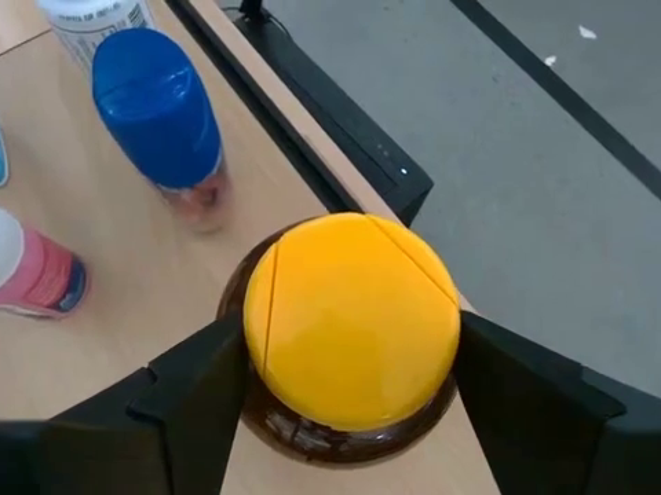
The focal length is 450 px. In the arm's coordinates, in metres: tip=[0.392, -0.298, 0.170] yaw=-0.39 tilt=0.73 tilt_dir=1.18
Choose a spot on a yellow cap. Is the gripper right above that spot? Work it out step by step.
Yellow cap: pixel (351, 319)
Going straight down, the gripper lands at: (356, 325)
Offset right in the image ~ -0.002 m
Offset up in the image ~ -0.002 m
Image right, in the arm's axes = (cos(yaw), sin(yaw)) = (cos(-0.39), sin(-0.39)) = (0.925, -0.380)
Image up, in the arm's axes = (-sin(yaw), cos(yaw)) = (0.380, 0.925)
Move = offset right * image right + offset up * image up = -0.002 * (0.925, -0.380) + (-0.002) * (0.380, 0.925) = (-0.003, -0.001) m
New position = tip + move = (0.392, -0.298) + (-0.003, -0.001) = (0.389, -0.299) m
Distance to move = sqrt((-0.003)**2 + (-0.001)**2) = 0.003 m
Lined up (within 0.02 m)? 0.003 < 0.02, so yes
